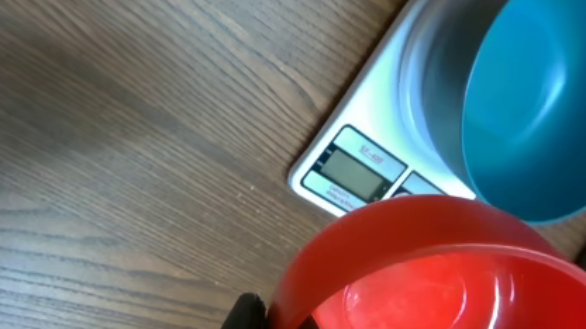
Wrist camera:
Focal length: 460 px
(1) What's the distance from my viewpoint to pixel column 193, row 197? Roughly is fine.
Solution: 32 cm.
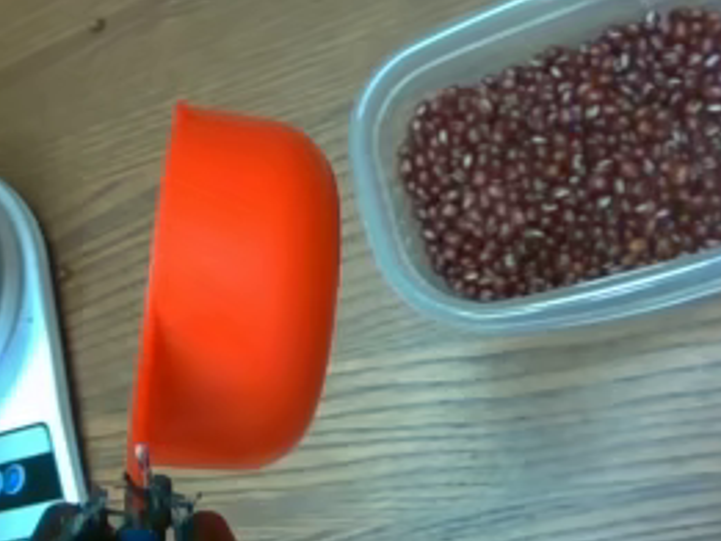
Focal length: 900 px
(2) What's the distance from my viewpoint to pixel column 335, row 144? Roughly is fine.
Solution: 43 cm.
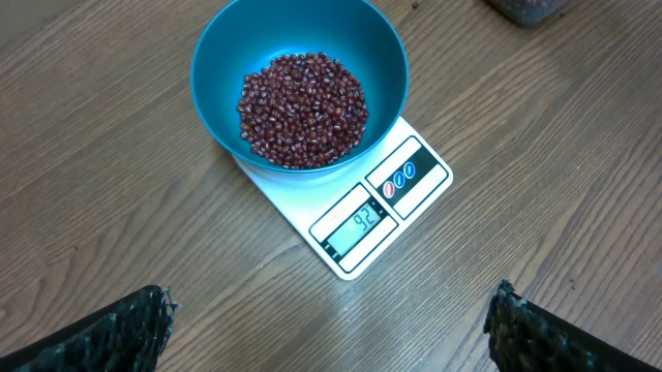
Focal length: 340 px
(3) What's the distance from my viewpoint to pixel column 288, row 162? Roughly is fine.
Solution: 29 cm.
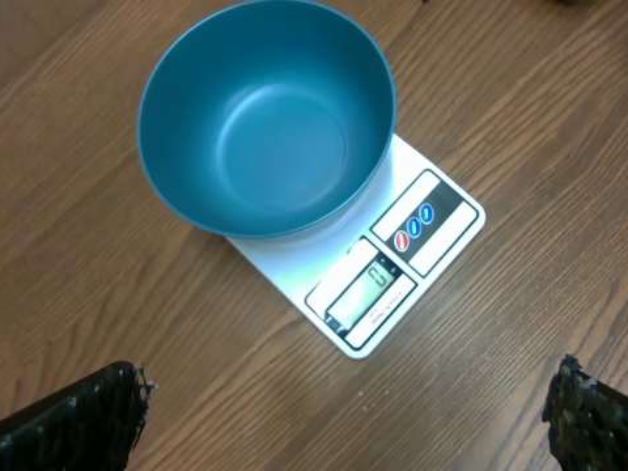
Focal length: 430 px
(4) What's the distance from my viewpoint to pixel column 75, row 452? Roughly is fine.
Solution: 8 cm.
